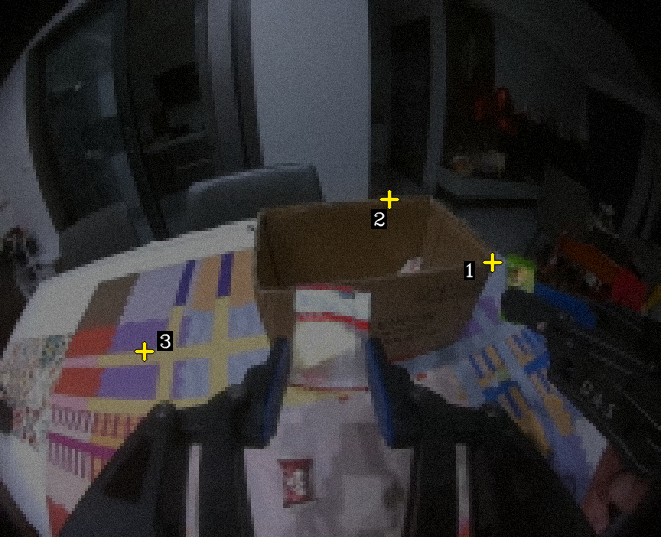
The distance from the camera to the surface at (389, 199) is 31cm.
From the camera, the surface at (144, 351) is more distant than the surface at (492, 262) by 11cm.
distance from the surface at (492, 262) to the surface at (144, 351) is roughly 48cm
